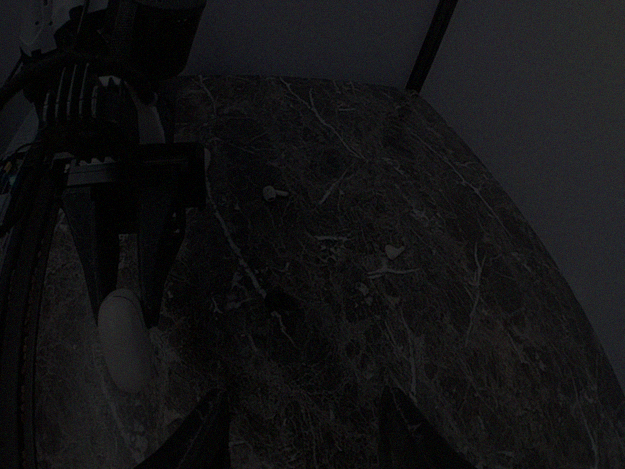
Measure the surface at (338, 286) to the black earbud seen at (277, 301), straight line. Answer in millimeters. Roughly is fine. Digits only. 70
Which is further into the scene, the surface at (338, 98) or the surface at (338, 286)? surface at (338, 98)
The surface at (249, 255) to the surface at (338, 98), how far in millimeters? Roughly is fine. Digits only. 418
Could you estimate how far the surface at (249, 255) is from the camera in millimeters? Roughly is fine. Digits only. 342
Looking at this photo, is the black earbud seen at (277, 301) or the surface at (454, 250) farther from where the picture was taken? surface at (454, 250)
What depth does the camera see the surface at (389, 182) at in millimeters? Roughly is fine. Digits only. 472
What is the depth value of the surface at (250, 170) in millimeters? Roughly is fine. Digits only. 426
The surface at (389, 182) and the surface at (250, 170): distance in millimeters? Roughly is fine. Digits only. 199
